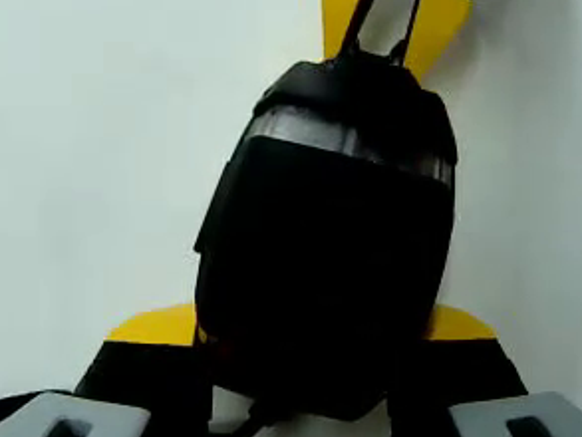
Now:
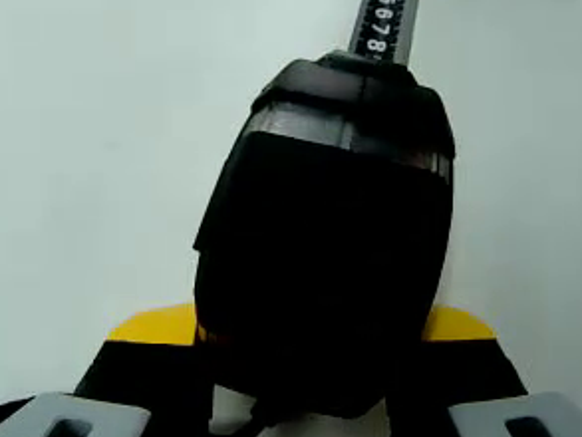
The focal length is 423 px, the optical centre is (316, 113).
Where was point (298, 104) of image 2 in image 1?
[302, 108]
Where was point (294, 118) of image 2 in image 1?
[297, 122]
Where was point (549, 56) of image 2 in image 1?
[547, 64]
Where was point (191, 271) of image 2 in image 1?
[192, 272]
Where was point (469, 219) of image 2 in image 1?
[467, 224]
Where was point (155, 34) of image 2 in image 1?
[158, 35]
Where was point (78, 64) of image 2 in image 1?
[80, 63]
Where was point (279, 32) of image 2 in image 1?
[280, 36]
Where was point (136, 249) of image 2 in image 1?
[135, 248]
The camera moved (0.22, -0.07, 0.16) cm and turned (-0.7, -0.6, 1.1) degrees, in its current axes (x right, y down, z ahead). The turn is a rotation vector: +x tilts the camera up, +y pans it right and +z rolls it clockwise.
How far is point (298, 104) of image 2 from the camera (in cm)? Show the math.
In image 1: (302, 108)
Lens distortion: small
Corrected for the turn = (302, 108) rotated by (0.7, 0.6, -1.1) degrees = (306, 103)
Disparity in x = 306 − 298 = 8 px, too small to triangulate
Estimated depth ≈ 7.2 cm
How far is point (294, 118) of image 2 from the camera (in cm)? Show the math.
In image 1: (297, 122)
Lens distortion: small
Corrected for the turn = (297, 122) rotated by (0.7, 0.6, -1.1) degrees = (302, 117)
Disparity in x = 302 − 294 = 8 px, too small to triangulate
Estimated depth ≈ 7.0 cm
